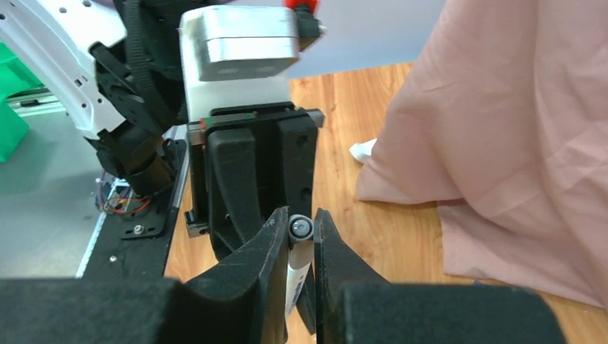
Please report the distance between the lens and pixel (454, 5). 0.266 m
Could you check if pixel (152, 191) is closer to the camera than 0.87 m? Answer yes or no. yes
